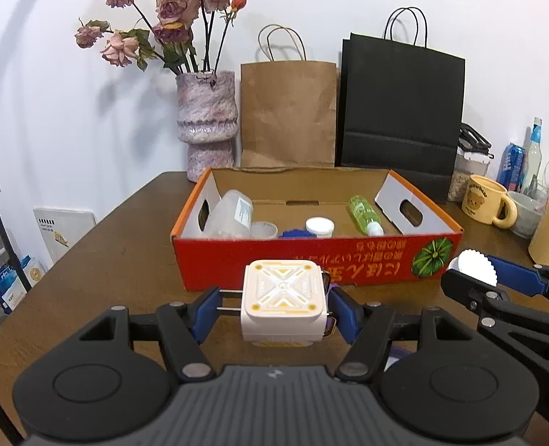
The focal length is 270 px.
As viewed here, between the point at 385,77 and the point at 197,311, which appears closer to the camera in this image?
the point at 197,311

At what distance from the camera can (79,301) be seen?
0.251 metres

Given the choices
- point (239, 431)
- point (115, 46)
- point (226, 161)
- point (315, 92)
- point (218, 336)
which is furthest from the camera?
point (226, 161)

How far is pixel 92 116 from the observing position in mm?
631

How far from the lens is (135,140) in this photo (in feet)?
2.167

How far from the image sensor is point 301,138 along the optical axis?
1.771 ft

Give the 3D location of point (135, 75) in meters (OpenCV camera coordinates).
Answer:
(-0.371, -0.395, 0.570)

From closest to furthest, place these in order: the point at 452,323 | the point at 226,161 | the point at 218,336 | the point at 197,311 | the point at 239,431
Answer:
the point at 239,431 < the point at 452,323 < the point at 197,311 < the point at 218,336 < the point at 226,161

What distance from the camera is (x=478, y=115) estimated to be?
20.13 inches

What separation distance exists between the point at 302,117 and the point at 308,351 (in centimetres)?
45.2

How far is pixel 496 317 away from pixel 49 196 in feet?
4.062

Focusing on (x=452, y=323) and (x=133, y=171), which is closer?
(x=452, y=323)

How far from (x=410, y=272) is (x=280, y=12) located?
58.5 cm

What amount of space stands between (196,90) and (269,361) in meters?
0.477

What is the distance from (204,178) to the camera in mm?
400

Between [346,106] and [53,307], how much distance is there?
22.44 inches

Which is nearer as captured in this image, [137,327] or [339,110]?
[137,327]

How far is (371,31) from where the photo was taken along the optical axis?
0.467 metres

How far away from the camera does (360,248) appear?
0.263 meters

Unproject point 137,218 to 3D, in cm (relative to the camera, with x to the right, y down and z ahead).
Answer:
(-24.2, -0.8, 43.3)

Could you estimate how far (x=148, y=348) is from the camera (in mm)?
209

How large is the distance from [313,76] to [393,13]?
26.5 cm

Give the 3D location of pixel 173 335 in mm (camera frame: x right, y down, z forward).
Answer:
(-33, 36, 77)
